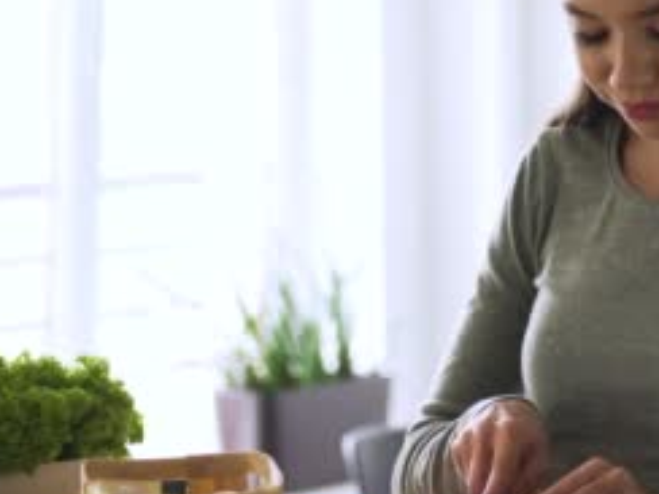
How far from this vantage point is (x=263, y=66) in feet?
21.0

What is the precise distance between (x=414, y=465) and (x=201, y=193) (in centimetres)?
431

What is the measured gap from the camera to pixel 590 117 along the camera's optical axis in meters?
2.20

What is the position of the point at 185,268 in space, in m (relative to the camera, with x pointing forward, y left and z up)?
(6.37, 0.41, -0.06)

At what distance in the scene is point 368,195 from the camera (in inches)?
265

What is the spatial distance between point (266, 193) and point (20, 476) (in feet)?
13.9

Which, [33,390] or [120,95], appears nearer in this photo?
[33,390]

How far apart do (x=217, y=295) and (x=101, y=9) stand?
3.34 feet

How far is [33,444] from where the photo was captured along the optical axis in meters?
2.25

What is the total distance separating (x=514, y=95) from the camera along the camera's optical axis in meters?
6.68

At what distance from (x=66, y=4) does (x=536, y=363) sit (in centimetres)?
376

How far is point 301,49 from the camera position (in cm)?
641

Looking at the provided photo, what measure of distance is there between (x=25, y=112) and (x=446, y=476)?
3.86m

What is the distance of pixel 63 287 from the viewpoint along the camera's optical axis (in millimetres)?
5799

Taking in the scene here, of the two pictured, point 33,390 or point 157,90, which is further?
point 157,90

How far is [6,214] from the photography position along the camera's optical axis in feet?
19.2

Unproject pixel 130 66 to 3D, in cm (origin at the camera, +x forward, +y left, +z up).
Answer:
(612, 54, 49)

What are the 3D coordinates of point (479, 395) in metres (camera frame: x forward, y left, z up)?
(2.20, -0.15, -0.15)

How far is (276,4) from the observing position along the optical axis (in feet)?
20.9

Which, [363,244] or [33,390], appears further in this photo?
[363,244]

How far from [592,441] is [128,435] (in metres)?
0.52
